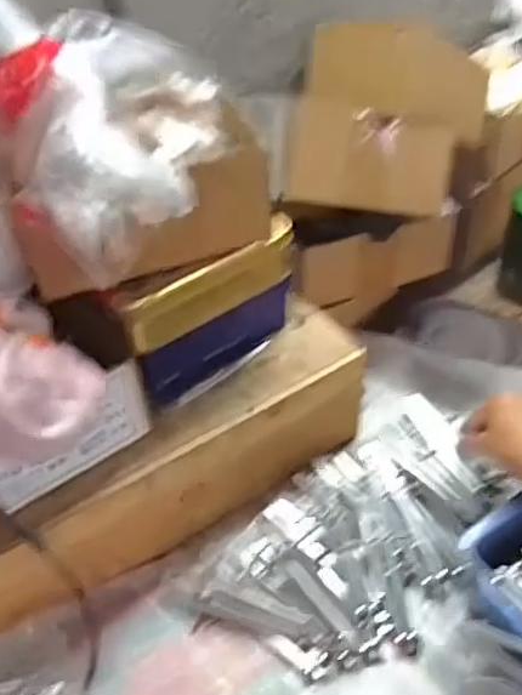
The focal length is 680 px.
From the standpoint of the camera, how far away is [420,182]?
0.60 metres

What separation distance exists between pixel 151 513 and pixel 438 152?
15.04 inches

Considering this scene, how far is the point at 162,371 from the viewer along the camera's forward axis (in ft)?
1.67

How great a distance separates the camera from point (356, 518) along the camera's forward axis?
1.691 ft

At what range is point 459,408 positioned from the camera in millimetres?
603

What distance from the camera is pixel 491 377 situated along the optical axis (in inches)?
24.40

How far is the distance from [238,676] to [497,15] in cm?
74.1

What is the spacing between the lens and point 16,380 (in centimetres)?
39.0

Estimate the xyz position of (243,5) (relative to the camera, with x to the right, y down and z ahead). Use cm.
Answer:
(-0.8, -25.9, 58.1)

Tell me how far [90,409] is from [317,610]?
217 millimetres

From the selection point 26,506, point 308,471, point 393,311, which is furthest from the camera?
point 393,311

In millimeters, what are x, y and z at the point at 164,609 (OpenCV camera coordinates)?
(-69, 193, 492)

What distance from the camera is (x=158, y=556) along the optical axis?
522 mm

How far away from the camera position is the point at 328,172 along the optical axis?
1.991 feet

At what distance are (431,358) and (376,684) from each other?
0.32 meters

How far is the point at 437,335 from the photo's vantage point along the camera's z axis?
68.2cm

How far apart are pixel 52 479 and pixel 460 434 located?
0.33 meters

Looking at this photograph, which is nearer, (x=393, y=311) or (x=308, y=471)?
(x=308, y=471)

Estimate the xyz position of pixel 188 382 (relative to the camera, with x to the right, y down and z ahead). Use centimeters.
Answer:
(-5.1, 3.0, 52.9)

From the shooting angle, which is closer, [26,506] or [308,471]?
[26,506]

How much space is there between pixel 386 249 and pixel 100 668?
414 mm

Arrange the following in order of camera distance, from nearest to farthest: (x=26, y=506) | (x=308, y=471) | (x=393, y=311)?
(x=26, y=506), (x=308, y=471), (x=393, y=311)
